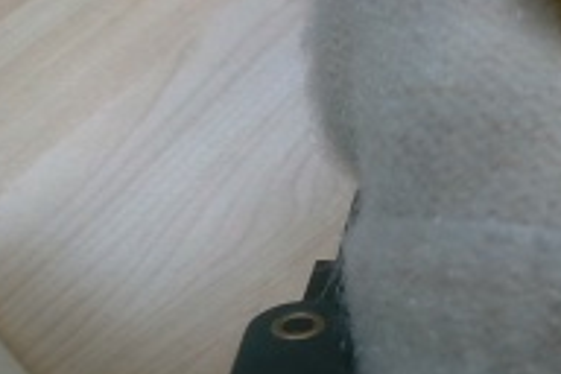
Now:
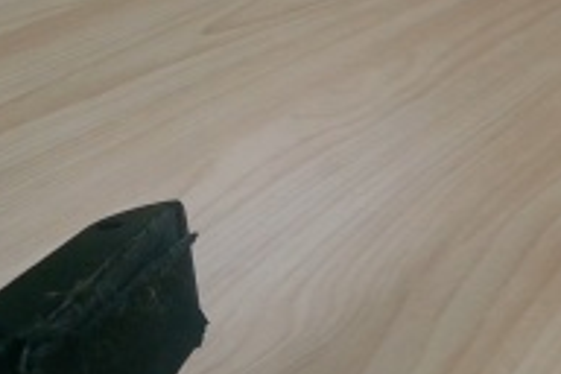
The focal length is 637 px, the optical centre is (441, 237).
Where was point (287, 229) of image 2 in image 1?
[282, 107]
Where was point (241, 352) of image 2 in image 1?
[247, 242]
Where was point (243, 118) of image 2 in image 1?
out of view
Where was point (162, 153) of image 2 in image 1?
[142, 36]
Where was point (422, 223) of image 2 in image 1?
hidden
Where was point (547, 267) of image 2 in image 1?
out of view
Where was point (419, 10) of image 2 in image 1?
out of view
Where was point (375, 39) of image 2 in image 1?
out of view
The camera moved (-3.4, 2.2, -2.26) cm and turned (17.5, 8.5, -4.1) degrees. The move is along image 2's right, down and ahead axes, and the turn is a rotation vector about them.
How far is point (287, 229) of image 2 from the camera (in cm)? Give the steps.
Match in image 1: (282, 107)
Lens distortion: small
Corrected for the turn = (282, 107) rotated by (-17.5, -8.5, 4.1) degrees = (183, 287)
Parallax in x = 183 − 287 = -104 px
Pixels from centre = 183 − 441 = -258 px
Depth = (focal length × move right − pixels from centre × move ahead) / parallax = (637 × (-3.4) − (-258) × (-2.26)) / (-104) = (-2165.8 − 583.08) / (-104) = -2748.88 / (-104) = 26.4 cm
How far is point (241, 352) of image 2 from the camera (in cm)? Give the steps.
Match in image 1: (247, 242)
Lens distortion: small
Corrected for the turn = (247, 242) rotated by (-17.5, -8.5, 4.1) degrees = (117, 431)
Parallax in x = 117 − 241 = -124 px
Pixels from centre = 117 − 441 = -324 px
Depth = (focal length × move right − pixels from centre × move ahead) / parallax = (637 × (-3.4) − (-324) × (-2.26)) / (-124) = (-2165.8 − 732.24) / (-124) = -2898.04 / (-124) = 23.4 cm
